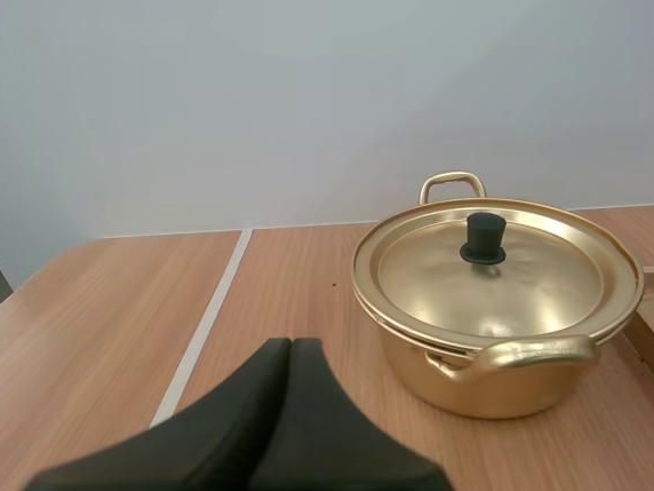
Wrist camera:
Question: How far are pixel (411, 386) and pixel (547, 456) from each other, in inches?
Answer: Approximately 3.2 inches.

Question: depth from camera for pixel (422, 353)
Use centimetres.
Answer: It's roughly 23.4 centimetres from the lens.

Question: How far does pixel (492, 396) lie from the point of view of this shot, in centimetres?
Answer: Its depth is about 23.5 centimetres.

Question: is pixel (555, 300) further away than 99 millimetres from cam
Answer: yes

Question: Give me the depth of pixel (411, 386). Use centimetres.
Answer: That's 27.3 centimetres.

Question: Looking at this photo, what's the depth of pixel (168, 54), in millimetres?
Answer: Depth: 422 millimetres.

